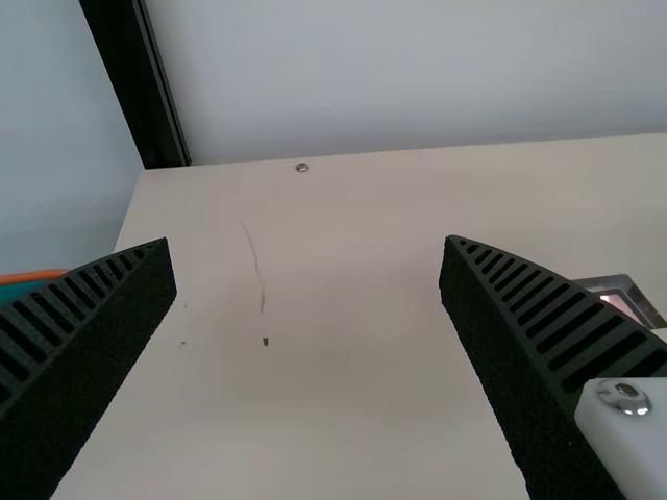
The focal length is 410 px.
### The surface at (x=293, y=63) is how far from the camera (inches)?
16.6 inches

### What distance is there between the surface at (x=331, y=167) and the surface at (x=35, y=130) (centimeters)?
31.8 centimeters

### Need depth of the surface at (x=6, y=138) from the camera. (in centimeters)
42.9 centimeters

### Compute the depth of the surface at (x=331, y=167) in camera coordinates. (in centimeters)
44.1 centimeters

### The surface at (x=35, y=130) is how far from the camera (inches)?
16.9 inches

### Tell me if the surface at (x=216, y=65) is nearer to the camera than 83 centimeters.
yes

